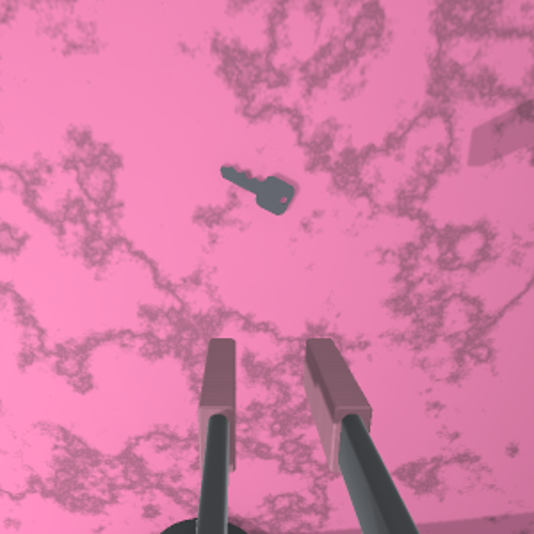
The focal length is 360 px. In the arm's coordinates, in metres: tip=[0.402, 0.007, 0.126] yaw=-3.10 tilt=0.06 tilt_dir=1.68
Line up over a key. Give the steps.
Key: pixel (262, 189)
Spot straight below the gripper: (251, 254)
Gap right in the image ≈ 0.006 m
Gap up in the image ≈ 0.039 m
Image right, in the arm's axes = (cos(yaw), sin(yaw)) = (cos(-3.10), sin(-3.10)) = (-0.999, -0.042)
Image up, in the arm's axes = (-sin(yaw), cos(yaw)) = (0.042, -0.999)
Move = gap right · image right + gap up · image up = 0.006 · (-0.999, -0.042) + 0.039 · (0.042, -0.999) = (-0.004, -0.039) m
Goal = tip + move = (0.402, 0.007) + (-0.004, -0.039) = (0.398, -0.032) m
Length of the move = √((-0.004)² + (-0.039)²) = 0.039 m
Lined up to begin with (within 0.02 m)? 0.039 ≥ 0.02, so no
